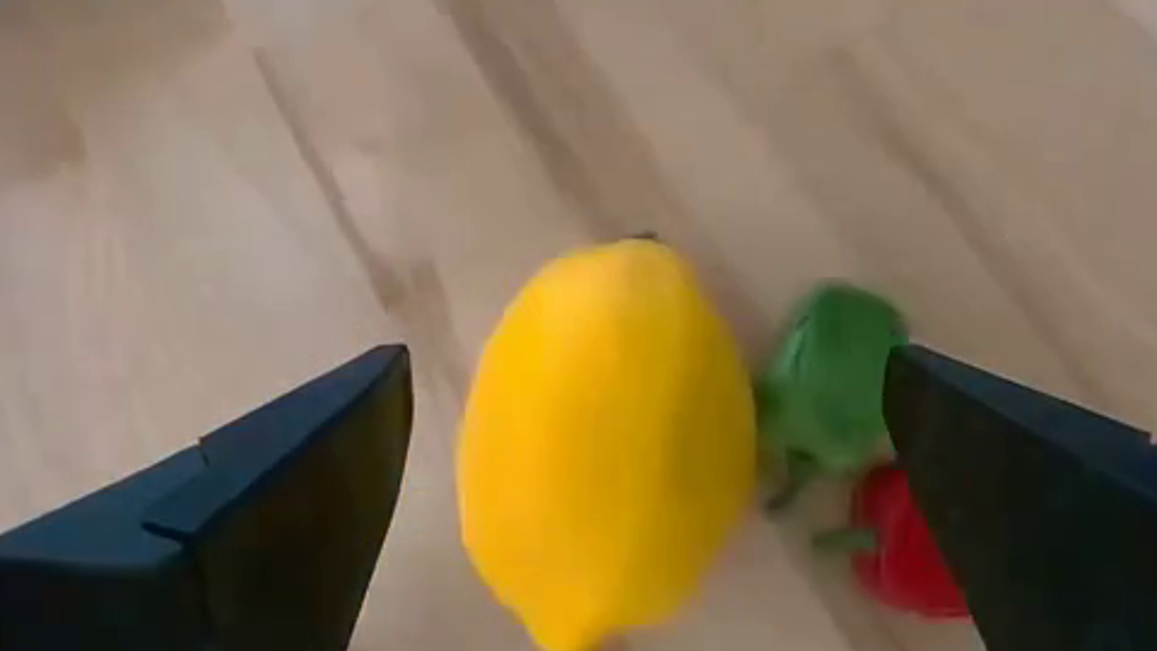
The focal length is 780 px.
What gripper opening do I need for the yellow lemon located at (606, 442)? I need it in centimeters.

about 5.4 centimeters

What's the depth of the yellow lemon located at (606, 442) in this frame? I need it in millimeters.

about 117 millimeters

